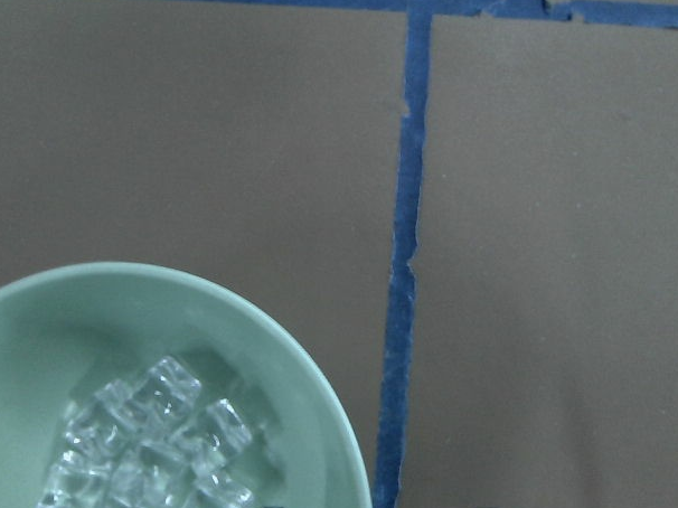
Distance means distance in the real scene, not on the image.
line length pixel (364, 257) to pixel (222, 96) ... 8cm
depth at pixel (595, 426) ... 18cm
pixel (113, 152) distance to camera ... 20cm
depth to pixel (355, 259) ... 19cm
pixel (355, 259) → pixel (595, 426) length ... 10cm
